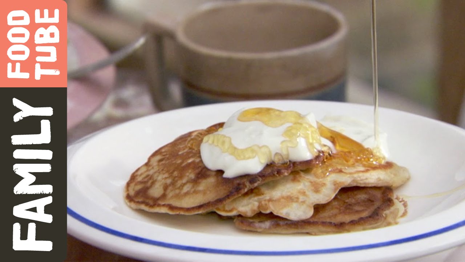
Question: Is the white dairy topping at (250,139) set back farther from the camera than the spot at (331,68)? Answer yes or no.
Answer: No.

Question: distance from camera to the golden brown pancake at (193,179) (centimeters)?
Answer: 51.4 cm.

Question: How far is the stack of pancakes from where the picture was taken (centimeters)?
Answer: 50.5 cm.

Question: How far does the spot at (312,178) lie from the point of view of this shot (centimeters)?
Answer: 51.2 cm.

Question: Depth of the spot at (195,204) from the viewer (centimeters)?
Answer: 50.0 cm.

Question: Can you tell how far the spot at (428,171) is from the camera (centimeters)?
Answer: 55.6 cm.

